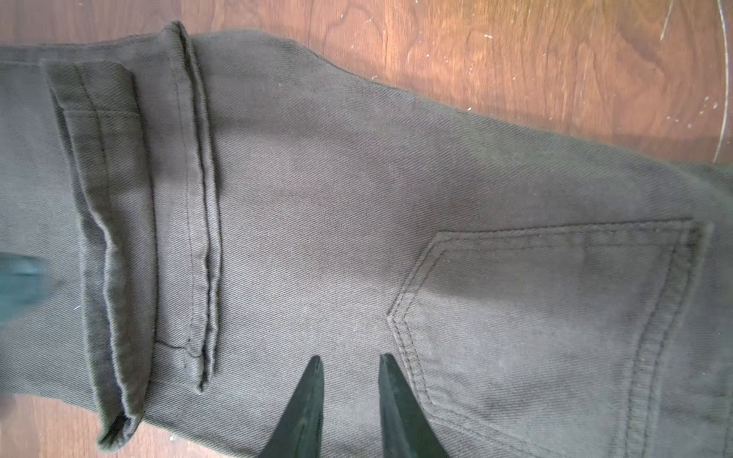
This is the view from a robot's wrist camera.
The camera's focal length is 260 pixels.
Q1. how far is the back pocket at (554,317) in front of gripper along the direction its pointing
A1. Close to 43mm.

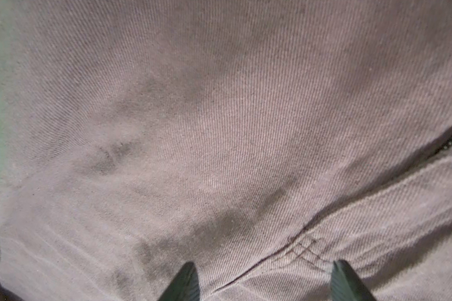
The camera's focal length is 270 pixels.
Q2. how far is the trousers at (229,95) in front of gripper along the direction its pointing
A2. Close to 66mm.

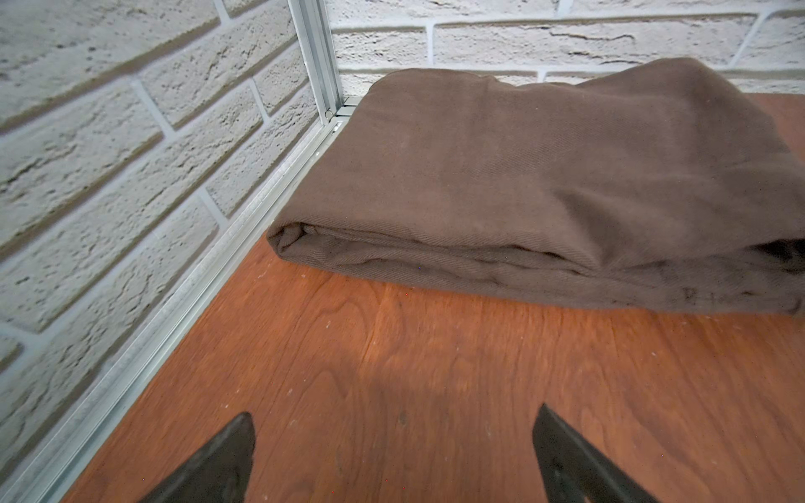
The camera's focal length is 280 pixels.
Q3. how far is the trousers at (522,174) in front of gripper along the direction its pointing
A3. Close to 165mm.

